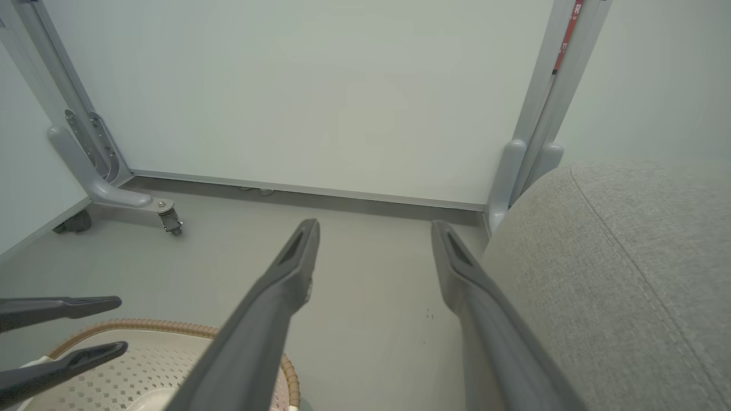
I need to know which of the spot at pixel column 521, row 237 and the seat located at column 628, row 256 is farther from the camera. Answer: spot at pixel column 521, row 237
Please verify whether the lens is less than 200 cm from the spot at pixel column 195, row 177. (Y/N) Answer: Y
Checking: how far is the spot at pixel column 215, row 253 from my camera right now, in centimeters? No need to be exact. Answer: 61
